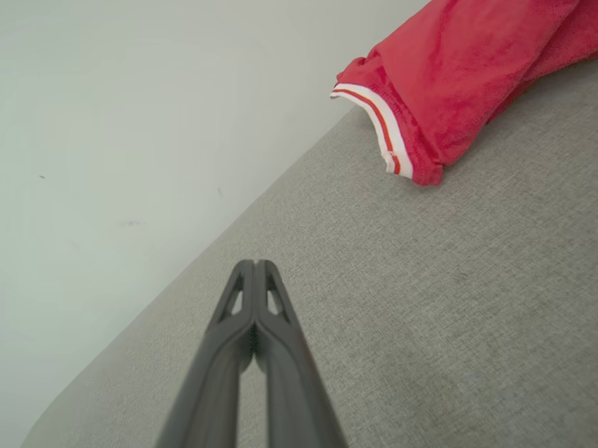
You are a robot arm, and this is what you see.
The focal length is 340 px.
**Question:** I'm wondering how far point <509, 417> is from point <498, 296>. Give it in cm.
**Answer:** About 5 centimetres, straight-line.

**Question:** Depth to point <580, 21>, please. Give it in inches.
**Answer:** Estimated at 8 inches.

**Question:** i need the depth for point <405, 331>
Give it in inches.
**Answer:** About 8 inches.

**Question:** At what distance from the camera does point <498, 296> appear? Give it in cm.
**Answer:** About 17 centimetres.

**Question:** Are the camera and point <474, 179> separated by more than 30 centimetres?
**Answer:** Nope

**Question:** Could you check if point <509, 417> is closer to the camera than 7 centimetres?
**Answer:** Nope

